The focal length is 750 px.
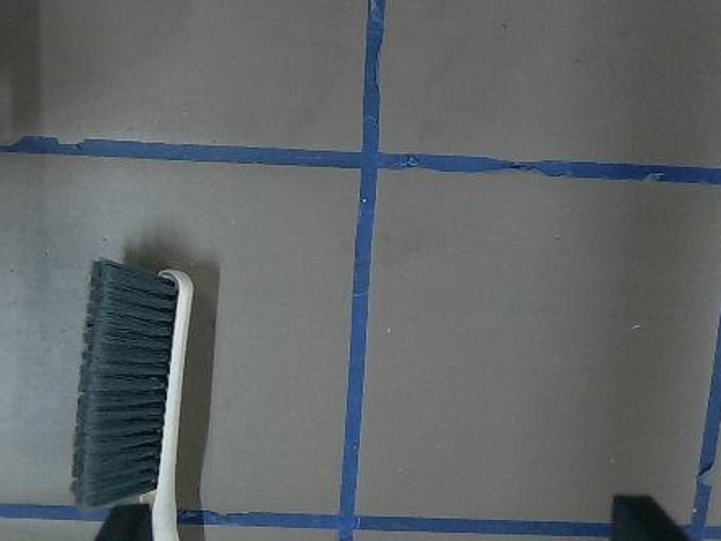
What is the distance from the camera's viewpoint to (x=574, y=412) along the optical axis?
1.648 ft

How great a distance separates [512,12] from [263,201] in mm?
189

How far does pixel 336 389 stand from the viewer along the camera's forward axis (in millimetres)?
488

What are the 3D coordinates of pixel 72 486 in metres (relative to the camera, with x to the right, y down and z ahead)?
(-0.188, 0.141, 0.486)

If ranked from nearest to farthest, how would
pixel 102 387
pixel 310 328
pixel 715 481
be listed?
pixel 102 387 < pixel 310 328 < pixel 715 481

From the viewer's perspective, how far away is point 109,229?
1.507 ft

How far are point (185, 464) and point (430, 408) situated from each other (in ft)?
0.536

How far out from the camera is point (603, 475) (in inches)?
20.15

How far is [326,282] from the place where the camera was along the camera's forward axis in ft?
1.558

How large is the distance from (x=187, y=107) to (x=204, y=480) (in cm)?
24.1

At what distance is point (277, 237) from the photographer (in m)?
0.468

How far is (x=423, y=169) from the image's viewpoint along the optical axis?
0.466 metres

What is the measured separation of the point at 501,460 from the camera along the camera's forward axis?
0.505 m

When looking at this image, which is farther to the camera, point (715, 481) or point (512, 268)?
point (715, 481)

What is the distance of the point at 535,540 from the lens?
1.696 feet

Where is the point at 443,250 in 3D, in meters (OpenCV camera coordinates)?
(0.052, -0.013, 0.476)

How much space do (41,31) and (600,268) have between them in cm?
37.3

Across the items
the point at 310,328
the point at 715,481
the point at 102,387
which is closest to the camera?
the point at 102,387

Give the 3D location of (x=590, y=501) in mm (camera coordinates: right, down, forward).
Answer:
(152, 153, 515)

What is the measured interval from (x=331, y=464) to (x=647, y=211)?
0.846 feet

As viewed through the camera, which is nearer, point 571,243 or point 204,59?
point 204,59

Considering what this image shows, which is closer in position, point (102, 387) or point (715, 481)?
point (102, 387)

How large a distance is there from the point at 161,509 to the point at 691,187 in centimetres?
38.8
